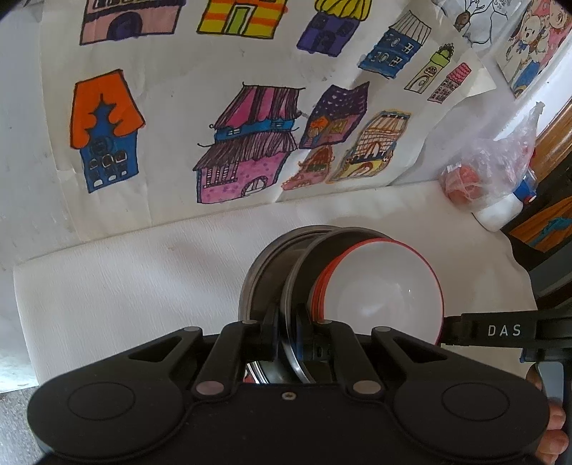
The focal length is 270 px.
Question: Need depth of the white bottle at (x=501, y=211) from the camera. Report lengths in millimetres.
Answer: 385 millimetres

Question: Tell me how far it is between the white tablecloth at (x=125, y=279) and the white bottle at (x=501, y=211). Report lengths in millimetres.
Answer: 570 millimetres

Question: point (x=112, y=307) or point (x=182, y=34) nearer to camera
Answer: point (x=182, y=34)

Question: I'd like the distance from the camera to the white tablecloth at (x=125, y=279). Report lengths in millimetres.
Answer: 165 millimetres

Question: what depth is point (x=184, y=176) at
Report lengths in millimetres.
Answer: 172 millimetres

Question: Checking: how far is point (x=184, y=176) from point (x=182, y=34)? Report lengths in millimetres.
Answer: 101 millimetres

